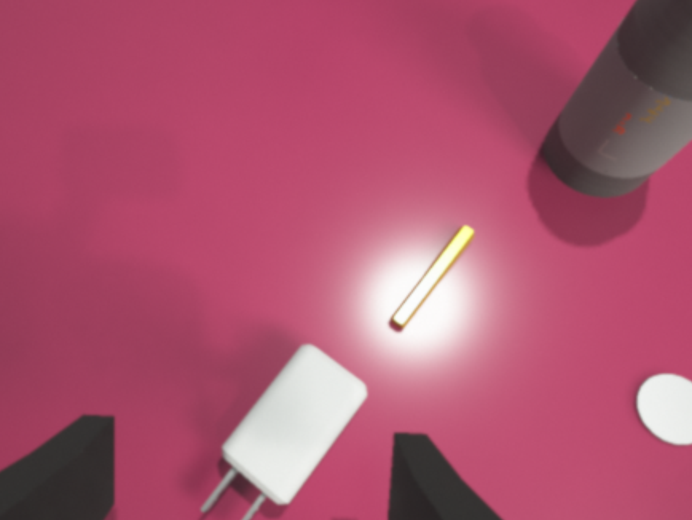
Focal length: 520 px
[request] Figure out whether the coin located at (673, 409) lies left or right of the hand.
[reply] Right
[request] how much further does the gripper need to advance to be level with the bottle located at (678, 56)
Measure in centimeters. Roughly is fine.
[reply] 4 centimeters
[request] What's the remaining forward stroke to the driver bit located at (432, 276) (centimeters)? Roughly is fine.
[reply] 7 centimeters
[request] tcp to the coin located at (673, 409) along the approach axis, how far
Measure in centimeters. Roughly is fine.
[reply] 5 centimeters
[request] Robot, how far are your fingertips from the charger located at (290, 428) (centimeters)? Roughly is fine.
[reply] 4 centimeters
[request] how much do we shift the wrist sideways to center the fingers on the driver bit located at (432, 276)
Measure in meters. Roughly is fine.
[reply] Right 0.06 meters
